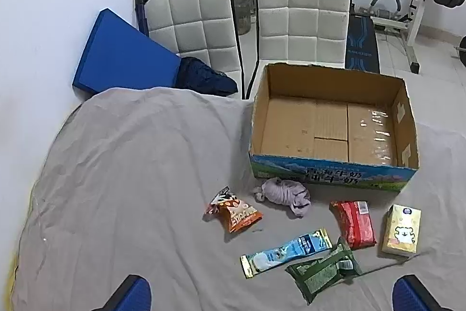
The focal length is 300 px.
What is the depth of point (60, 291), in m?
0.461
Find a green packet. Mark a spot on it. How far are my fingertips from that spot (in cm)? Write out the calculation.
Where the fingertips would meet: pixel (271, 265), depth ≈ 13.1 cm
Green packet: pixel (318, 274), depth ≈ 45.9 cm
Forward = object depth - fingertip depth = 45.9 - 13.1 = 32.8 cm
Right of the fingertips ≈ 7.4 cm
Down from the fingertips ≈ 10.4 cm
Total distance = √(forward² + right² + down²) = √(32.8² + 7.4² + 10.4²) = 35.2 cm
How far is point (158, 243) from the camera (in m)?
0.517
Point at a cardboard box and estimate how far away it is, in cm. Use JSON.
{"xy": [323, 125], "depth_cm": 62.7}
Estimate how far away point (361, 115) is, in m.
0.637
